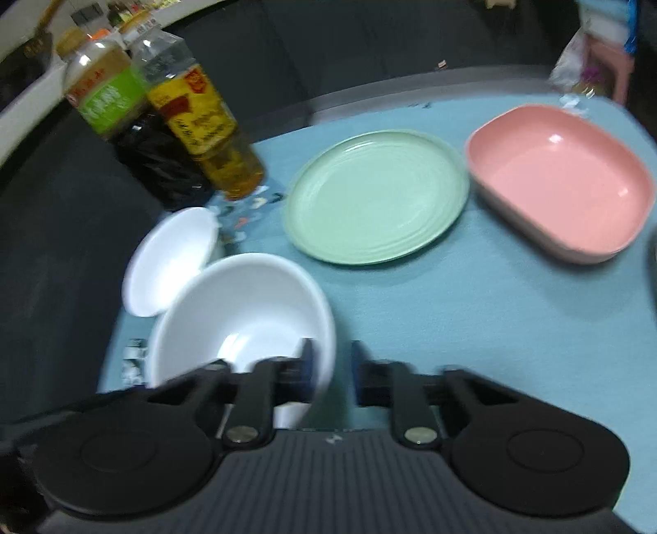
- Figure out whether the smaller white bowl located at 171,263 or the large white bowl located at 242,312 is nearer the camera.
[1] the smaller white bowl
[2] the large white bowl
- 2
- What's the z-distance of the dark vinegar bottle located at 136,140 from the camera?
[1] 91.0 centimetres
[2] 23.2 centimetres
[3] 45.9 centimetres
- 2
- For the pink square dish located at 559,177 and the yellow oil bottle located at 210,136, whose distance to the camera is larger?
[1] the yellow oil bottle
[2] the pink square dish
- 1
- Can you tell if the green plate located at 376,189 is more than 40 centimetres away from the camera?
[1] No
[2] Yes
- 1
- Give the depth of the point at 508,84 relative to the camera.
[1] 104.0 centimetres
[2] 47.6 centimetres
[3] 70.4 centimetres
- 1
- How far are the pink square dish located at 559,177 and the dark vinegar bottle located at 136,140 from each other?
[1] 58.2 centimetres
[2] 37.2 centimetres
- 2
- How far is the green plate located at 376,189 located from the smaller white bowl located at 171,263?
[1] 84.8 centimetres
[2] 9.0 centimetres
[3] 19.0 centimetres
[4] 40.1 centimetres
- 3
- Depth estimate for the point at 231,502, please.
[1] 14.2 centimetres
[2] 7.3 centimetres
[3] 3.7 centimetres
- 3
